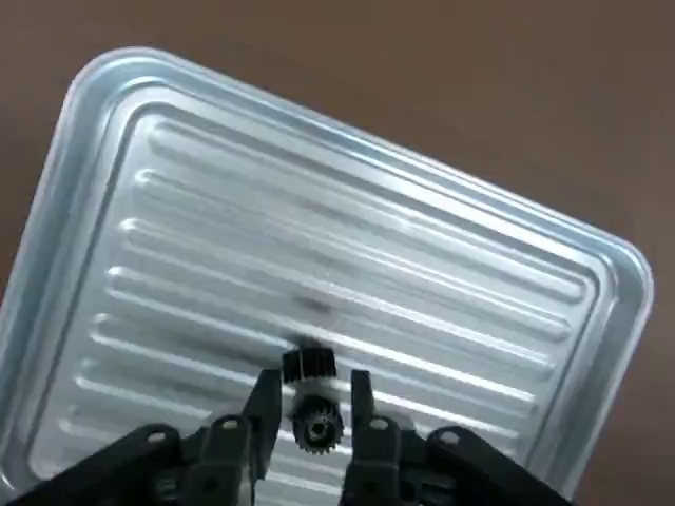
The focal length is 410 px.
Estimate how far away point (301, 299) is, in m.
0.17
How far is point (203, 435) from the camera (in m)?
0.10
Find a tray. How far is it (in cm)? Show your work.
Position in the image: (348, 190)
Edge pixels: (11, 276), (651, 276)
Span in the image = 651 - 11 = 640 px
True span: about 26.3 cm
Depth = focal length * true span / span in the image = 410 * 26.3 / 640 = 16.8 cm
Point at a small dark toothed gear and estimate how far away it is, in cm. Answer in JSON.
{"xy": [314, 428], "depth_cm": 17.2}
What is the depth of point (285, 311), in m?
0.17
